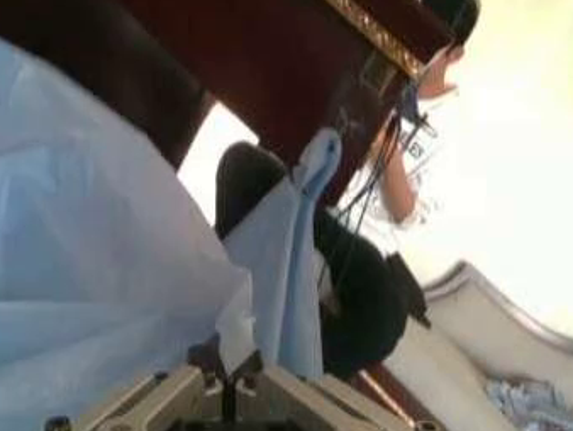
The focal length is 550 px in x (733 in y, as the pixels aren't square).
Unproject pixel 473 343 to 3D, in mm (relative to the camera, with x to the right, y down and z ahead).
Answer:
(803, 418, 2622)

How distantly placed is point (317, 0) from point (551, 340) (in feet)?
7.951

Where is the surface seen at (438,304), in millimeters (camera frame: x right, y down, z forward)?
(666, 297, 2662)

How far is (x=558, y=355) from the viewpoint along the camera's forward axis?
8.568ft

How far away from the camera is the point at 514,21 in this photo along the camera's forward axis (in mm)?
2815

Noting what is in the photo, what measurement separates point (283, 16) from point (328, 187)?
138 millimetres

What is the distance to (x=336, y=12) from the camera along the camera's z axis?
1.831 ft

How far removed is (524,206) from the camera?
9.228 feet

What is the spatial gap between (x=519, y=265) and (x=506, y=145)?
16.89 inches

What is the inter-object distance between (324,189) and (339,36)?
4.53 inches

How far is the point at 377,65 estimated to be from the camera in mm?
557

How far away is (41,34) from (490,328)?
2.406 metres

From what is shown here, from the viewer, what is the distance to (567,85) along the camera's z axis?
2.806 metres

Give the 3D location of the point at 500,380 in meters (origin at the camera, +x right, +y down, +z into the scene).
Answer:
(0.892, 0.523, 2.561)

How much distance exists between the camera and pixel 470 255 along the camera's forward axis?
9.233ft

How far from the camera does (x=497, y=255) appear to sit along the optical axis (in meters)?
2.811

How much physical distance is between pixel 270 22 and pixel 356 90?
0.334ft

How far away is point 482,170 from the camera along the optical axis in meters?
2.823
